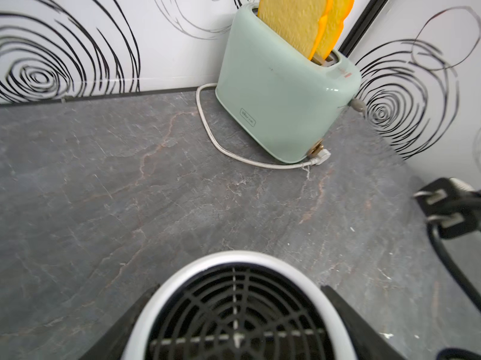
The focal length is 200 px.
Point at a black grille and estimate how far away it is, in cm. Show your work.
Pixel: (238, 313)
Endpoints: (161, 311), (316, 311)
Size in pixels = 316 - 161 = 155 px
True size ≈ 5.3 cm
Distance from the camera = focal length * true size / size in pixels = 200 * 5.3 / 155 = 6.8 cm
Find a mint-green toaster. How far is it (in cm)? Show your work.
Pixel: (284, 96)
Endpoints: (226, 47), (332, 123)
Size in pixels = sqrt((332 - 226)^2 + (123 - 47)^2) = 130 px
True size ≈ 21.6 cm
Distance from the camera = focal length * true size / size in pixels = 200 * 21.6 / 130 = 33.2 cm
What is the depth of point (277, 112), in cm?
33.2
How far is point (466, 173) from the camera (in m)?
0.511
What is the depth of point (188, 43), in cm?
39.4
